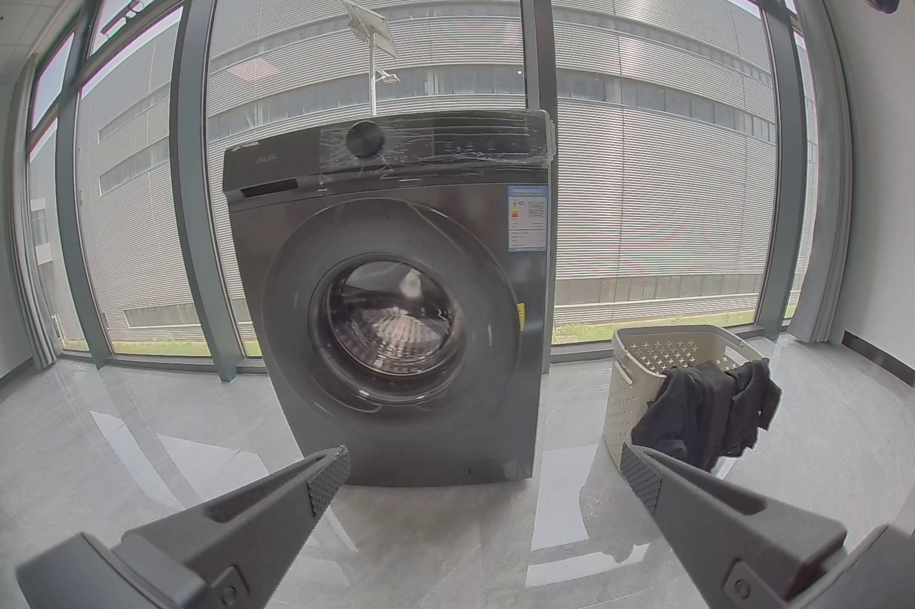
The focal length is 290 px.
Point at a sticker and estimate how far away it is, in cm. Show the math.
Pixel: (525, 198)
Edges: (527, 186), (527, 250)
Size in the image = 250 - 186 = 64 px
True size ≈ 10.8 cm
Distance from the camera = focal length · true size / size in the image = 290 · 10.8 / 64 = 48.9 cm
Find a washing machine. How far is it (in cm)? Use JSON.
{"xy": [390, 240], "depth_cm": 44.0}
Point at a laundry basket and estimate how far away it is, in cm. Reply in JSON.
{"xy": [645, 351], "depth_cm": 77.5}
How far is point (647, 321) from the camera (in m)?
1.318
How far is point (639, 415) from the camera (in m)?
0.591
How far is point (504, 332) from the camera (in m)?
0.485
